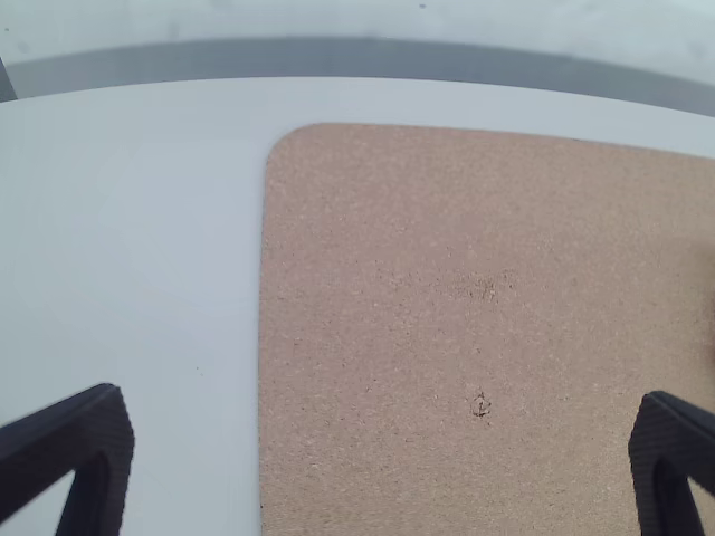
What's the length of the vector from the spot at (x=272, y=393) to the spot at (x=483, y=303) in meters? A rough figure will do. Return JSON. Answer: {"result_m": 0.13}
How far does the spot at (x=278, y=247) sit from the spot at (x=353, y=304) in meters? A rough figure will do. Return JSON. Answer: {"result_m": 0.06}
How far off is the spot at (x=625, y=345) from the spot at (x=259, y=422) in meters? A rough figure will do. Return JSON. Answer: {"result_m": 0.22}
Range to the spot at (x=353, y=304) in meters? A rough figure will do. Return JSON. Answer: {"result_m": 0.35}
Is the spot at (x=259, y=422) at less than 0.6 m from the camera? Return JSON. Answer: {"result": true}
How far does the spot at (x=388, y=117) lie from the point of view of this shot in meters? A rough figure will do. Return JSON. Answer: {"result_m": 0.41}
